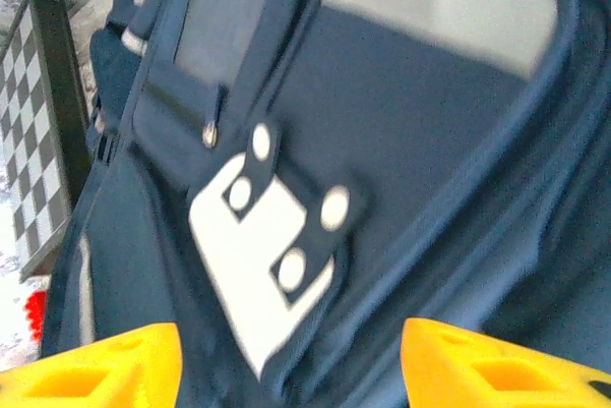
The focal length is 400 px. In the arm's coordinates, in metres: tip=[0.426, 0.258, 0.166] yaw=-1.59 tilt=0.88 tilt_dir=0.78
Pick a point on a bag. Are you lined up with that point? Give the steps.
Bag: at (392, 174)
Where the gripper would land if it went straight down: (416, 302)
Gap right in the picture ≈ -0.007 m
Gap up in the picture ≈ 0.049 m
Picture right, in the arm's axes = (cos(yaw), sin(yaw)) = (cos(-1.59), sin(-1.59)) = (-0.019, -1.000)
Picture up, in the arm's axes = (-sin(yaw), cos(yaw)) = (1.000, -0.019)
Move = gap right · picture right + gap up · picture up = -0.007 · (-0.019, -1.000) + 0.049 · (1.000, -0.019) = (0.049, 0.006) m
New position = tip + move = (0.426, 0.258) + (0.049, 0.006) = (0.475, 0.264) m
Distance to move = √(0.049² + 0.006²) = 0.049 m
Lined up (within 0.02 m)? 0.049 ≥ 0.02, so no
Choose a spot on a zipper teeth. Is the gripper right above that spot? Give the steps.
Zipper teeth: at (196, 121)
Where the gripper would land if it went straight down: (416, 302)
Gap right in the picture ≈ -0.144 m
Gap up in the picture ≈ 0.101 m
Picture right, in the arm's axes = (cos(yaw), sin(yaw)) = (cos(-1.59), sin(-1.59)) = (-0.019, -1.000)
Picture up, in the arm's axes = (-sin(yaw), cos(yaw)) = (1.000, -0.019)
Move = gap right · picture right + gap up · picture up = -0.144 · (-0.019, -1.000) + 0.101 · (1.000, -0.019) = (0.104, 0.142) m
New position = tip + move = (0.426, 0.258) + (0.104, 0.142) = (0.530, 0.400) m
Distance to move = √(0.104² + 0.142²) = 0.176 m
Lined up (within 0.02 m)? 0.176 ≥ 0.02, so no
